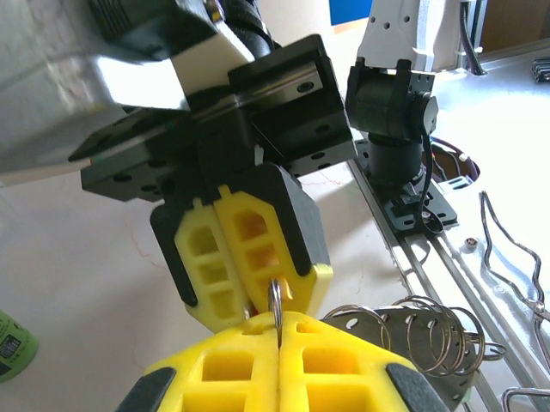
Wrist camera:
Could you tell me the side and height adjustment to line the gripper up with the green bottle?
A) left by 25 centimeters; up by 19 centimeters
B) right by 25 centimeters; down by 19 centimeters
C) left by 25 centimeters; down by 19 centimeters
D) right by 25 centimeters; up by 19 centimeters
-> C
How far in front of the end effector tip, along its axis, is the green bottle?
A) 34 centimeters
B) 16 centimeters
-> B
